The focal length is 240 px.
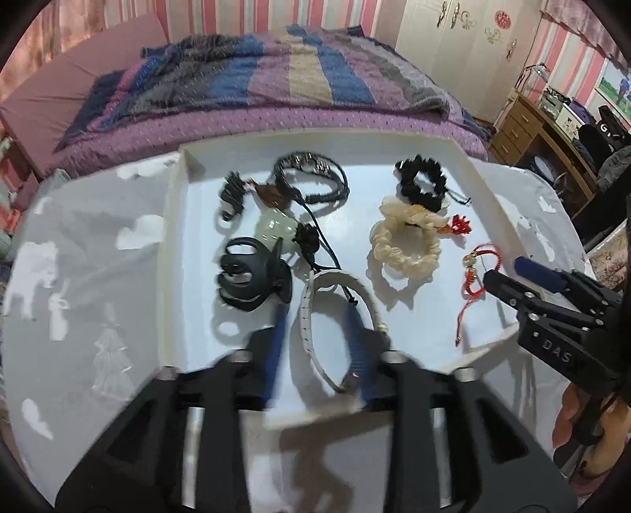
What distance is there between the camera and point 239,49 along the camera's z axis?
0.986 m

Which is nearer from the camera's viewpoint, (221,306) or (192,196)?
(221,306)

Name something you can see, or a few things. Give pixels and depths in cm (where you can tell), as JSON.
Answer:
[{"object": "red bracelet", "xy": [479, 272]}, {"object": "white tray", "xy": [174, 220], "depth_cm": 17.3}, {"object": "pale green jade pendant", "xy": [274, 228], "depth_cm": 19.2}, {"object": "watch", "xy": [335, 328], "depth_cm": 16.9}, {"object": "black scrunchie", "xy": [422, 183]}, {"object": "cream scrunchie", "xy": [406, 244], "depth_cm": 20.5}]

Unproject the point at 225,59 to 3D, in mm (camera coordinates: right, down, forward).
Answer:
(-504, -1077, 981)

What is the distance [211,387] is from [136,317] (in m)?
0.142

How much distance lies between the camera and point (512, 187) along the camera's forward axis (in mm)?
294

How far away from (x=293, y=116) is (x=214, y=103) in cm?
31.4

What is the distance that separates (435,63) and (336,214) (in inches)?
96.56

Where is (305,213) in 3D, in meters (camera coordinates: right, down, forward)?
(-0.009, -0.033, 0.213)

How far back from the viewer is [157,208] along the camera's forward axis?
0.198m

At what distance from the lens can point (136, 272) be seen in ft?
0.546

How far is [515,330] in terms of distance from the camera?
14.9 centimetres

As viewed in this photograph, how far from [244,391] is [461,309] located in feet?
0.638

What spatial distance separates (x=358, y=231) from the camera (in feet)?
0.695

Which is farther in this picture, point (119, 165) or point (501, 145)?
point (501, 145)

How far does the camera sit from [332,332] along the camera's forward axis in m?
0.167

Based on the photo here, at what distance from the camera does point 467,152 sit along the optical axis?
87.7 cm

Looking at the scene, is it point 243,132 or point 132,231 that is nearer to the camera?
point 132,231
